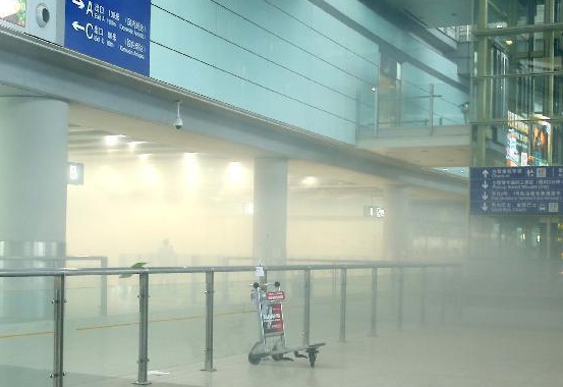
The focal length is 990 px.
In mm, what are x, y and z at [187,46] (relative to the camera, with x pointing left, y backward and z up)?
(1637, -17175, 2569)

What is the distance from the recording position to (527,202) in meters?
20.1

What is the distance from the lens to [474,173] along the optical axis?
2065 centimetres

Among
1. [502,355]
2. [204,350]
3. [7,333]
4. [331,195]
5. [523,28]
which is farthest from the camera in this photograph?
[331,195]

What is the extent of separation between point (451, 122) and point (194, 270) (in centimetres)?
1640

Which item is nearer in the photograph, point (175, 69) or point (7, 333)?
point (7, 333)

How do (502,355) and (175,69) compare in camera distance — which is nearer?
(502,355)

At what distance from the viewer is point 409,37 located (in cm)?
2824

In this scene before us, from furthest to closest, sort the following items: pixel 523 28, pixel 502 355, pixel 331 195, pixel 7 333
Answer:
1. pixel 331 195
2. pixel 523 28
3. pixel 502 355
4. pixel 7 333

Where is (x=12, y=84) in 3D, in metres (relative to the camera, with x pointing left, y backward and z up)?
(3.91, -14.29, 1.59)

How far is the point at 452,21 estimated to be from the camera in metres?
29.0

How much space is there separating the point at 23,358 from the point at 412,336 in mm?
7088

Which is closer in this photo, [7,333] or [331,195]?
[7,333]

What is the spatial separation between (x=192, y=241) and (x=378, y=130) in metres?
14.2

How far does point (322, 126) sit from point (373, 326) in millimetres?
10412

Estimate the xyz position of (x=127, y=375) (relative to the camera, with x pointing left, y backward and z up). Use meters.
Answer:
(1.32, -8.56, -1.56)

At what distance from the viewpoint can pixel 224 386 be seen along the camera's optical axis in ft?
27.7

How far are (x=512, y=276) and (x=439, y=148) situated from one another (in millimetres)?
5936

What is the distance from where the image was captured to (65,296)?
777cm

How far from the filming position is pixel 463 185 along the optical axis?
38.1 meters

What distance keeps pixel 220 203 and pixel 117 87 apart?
20288 mm

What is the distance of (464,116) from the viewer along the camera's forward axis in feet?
82.1

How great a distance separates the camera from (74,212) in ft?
115
